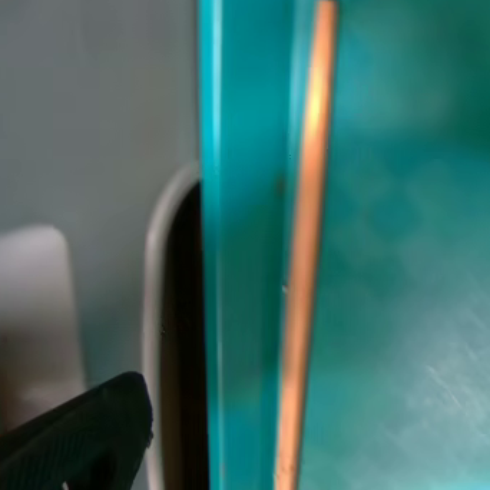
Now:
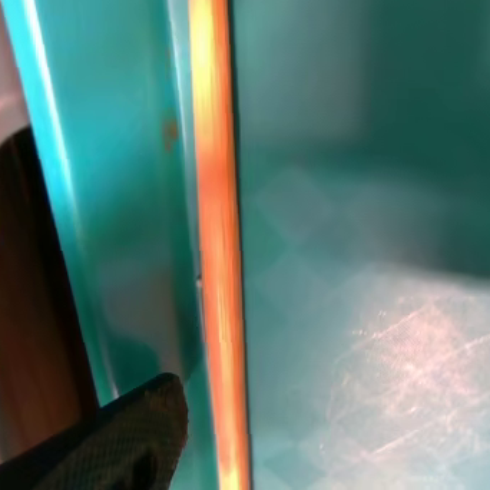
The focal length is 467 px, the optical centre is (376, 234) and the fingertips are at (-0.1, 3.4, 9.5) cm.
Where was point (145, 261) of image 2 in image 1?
[250, 269]
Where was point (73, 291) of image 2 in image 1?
[205, 285]
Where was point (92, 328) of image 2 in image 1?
[213, 306]
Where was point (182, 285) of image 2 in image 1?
[271, 294]
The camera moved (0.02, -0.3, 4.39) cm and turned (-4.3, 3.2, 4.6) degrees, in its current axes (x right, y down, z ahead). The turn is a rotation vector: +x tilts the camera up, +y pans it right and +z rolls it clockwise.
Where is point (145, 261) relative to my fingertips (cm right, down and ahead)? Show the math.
In image 1: (250, 269)
Lens distortion: small
Corrected for the turn = (250, 269) rotated by (4.3, -3.2, -4.6) degrees = (224, 245)
Parallax in x = 224 − 145 = 79 px
Pixels from centre = 224 − 376 = -152 px
Depth = (focal length × move right − pixels from centre × move ahead) ÷ parallax = (467 × 0.02 − (-152) × 4.39) ÷ 79 = (9.34 − (-667.28)) ÷ 79 = 676.62 ÷ 79 = 8.6 cm
Right of the camera = (x − centre x) × depth ÷ focal length = (145 − 376) × 8.6 ÷ 467 = -4.3 cm
Down from the camera = (y − centre y) × depth ÷ focal length = (261 − 234) × 8.6 ÷ 467 = 0.5 cm
Offset = (right, down, depth) − fingertips = (-4.3, 0.5, 8.6) − (-0.1, 3.4, 9.5) = (-4.2, -2.9, -0.9) cm
Between the fingers? no
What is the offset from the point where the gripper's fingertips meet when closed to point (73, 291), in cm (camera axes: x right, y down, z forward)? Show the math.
In image 1: (205, 285)
Lens distortion: small
Corrected for the turn = (205, 285) rotated by (4.3, -3.2, -4.6) degrees = (179, 265)
Parallax in x = 179 − 73 = 106 px
Pixels from centre = 179 − 376 = -197 px
Depth = (focal length × move right − pixels from centre × move ahead) ÷ parallax = (467 × 0.02 − (-197) × 4.39) ÷ 106 = (9.34 − (-864.83)) ÷ 106 = 874.17 ÷ 106 = 8.2 cm
Right of the camera = (x − centre x) × depth ÷ focal length = (73 − 376) × 8.2 ÷ 467 = -5.3 cm
Down from the camera = (y − centre y) × depth ÷ focal length = (291 − 234) × 8.2 ÷ 467 = 1.0 cm
Offset = (right, down, depth) − fingertips = (-5.3, 1.0, 8.2) − (-0.1, 3.4, 9.5) = (-5.2, -2.4, -1.3) cm
Between the fingers? no
